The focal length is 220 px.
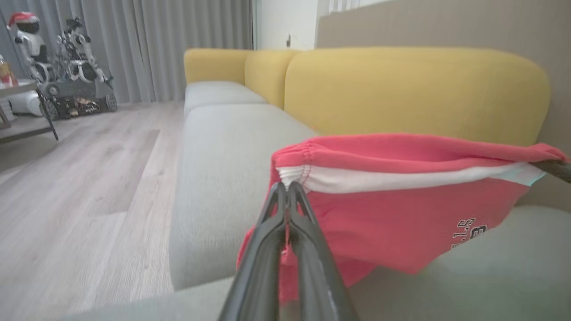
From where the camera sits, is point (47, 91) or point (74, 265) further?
point (47, 91)

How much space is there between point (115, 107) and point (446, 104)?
10.277 feet

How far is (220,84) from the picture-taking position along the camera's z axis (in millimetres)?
2083

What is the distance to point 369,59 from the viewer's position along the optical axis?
719 mm

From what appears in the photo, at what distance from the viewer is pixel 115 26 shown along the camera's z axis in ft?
8.252

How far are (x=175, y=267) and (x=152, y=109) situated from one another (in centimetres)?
275.4

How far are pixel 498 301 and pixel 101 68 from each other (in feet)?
11.017

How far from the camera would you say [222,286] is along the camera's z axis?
30.4cm

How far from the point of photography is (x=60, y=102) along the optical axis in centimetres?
209.5

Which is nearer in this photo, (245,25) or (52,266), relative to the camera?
(52,266)

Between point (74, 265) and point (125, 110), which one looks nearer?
point (74, 265)

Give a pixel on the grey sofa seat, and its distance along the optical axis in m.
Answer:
(223, 146), 0.695 m

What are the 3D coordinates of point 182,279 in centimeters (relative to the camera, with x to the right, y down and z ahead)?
(-18.7, 20.0, 39.0)

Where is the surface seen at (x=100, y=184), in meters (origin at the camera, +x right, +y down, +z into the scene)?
(-0.978, 0.075, 1.120)

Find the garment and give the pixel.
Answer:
(393, 222)

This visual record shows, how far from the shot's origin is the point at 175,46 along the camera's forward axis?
9.343 ft

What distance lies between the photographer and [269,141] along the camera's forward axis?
73.1 centimetres

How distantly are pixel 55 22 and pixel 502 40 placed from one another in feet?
12.677

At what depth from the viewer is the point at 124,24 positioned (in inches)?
99.84
